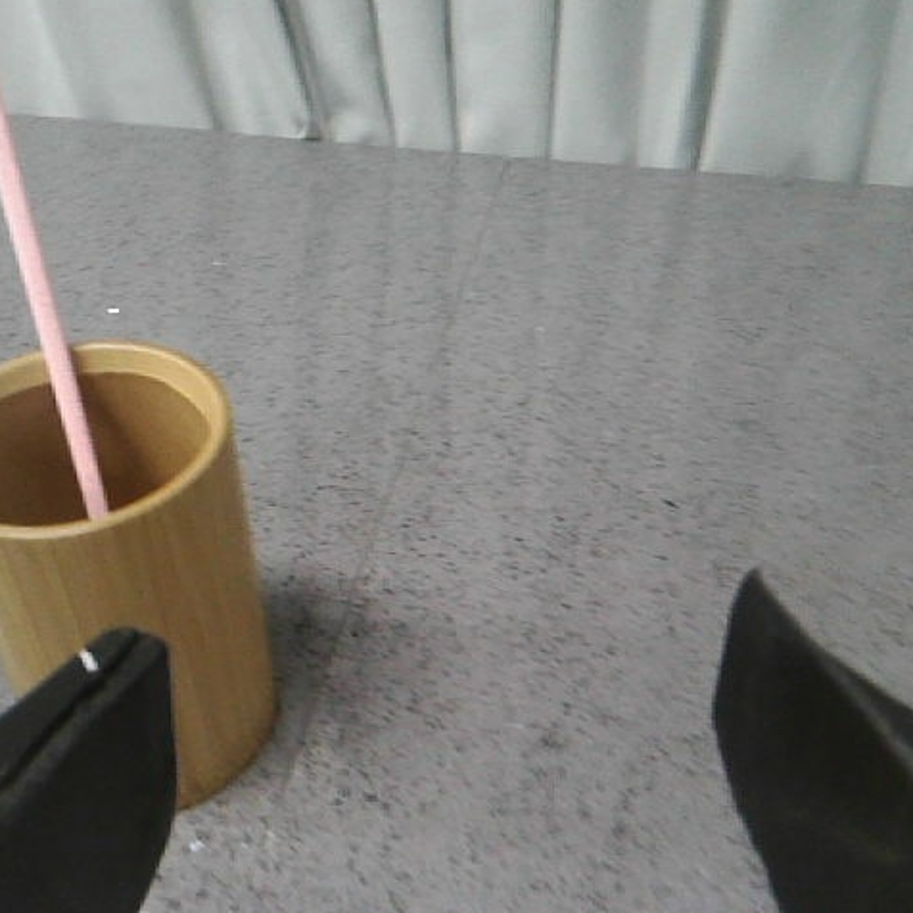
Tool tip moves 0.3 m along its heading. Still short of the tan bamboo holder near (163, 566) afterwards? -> nope
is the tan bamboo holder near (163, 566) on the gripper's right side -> nope
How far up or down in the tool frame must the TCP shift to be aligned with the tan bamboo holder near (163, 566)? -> 0.047 m down
